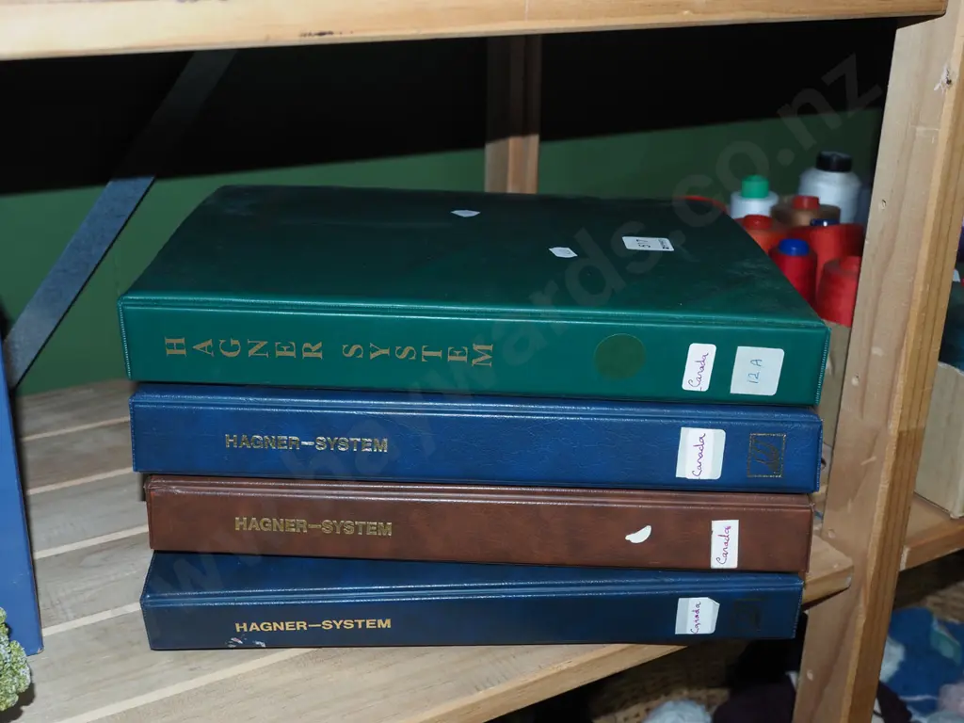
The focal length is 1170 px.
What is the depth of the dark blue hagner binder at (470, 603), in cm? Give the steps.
Endpoints: (141, 599), (799, 599)
Actual size ~ 37.2 cm
Size in the image = 799 - 141 = 658 px
Distance = focal length * actual size / size in the image = 1170 * 37.2 / 658 = 66.1 cm
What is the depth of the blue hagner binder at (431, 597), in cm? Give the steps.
Endpoints: (142, 601), (803, 601)
Actual size ~ 37.4 cm
Size in the image = 803 - 142 = 661 px
Distance = focal length * actual size / size in the image = 1170 * 37.4 / 661 = 66.2 cm
